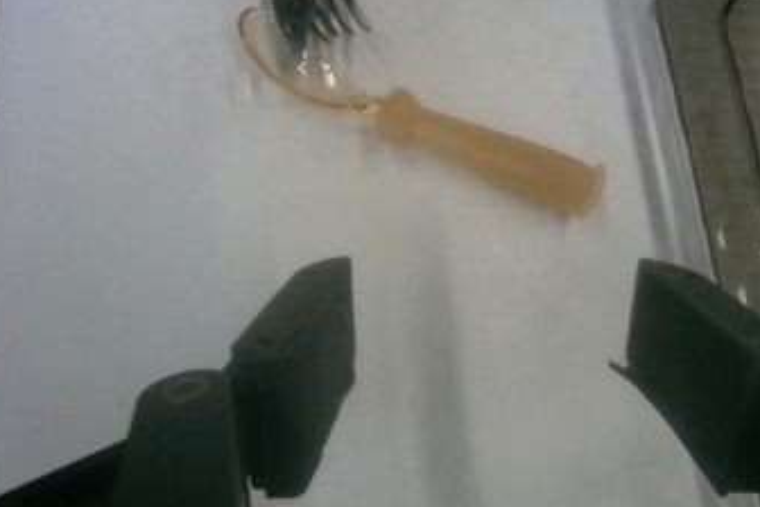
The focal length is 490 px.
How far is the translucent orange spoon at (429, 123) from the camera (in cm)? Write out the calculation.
Physical size ~ 13.5 cm
Opposite edges: (242, 37), (596, 200)
Apparent size = sqrt((596 - 242)**2 + (200 - 37)**2) = 390 px
Depth = focal length * physical size / apparent size = 490 * 13.5 / 390 = 17.0 cm
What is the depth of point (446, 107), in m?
0.181
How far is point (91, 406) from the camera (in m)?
0.136
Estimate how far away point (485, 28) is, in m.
0.192
